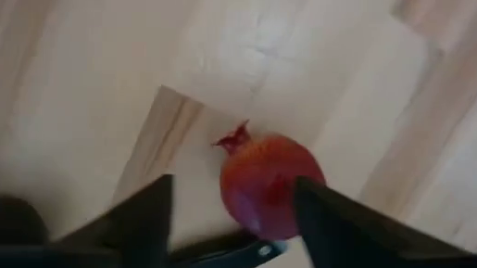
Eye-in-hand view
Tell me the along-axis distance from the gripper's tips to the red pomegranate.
Roughly 1.6 cm.
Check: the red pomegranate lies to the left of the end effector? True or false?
false
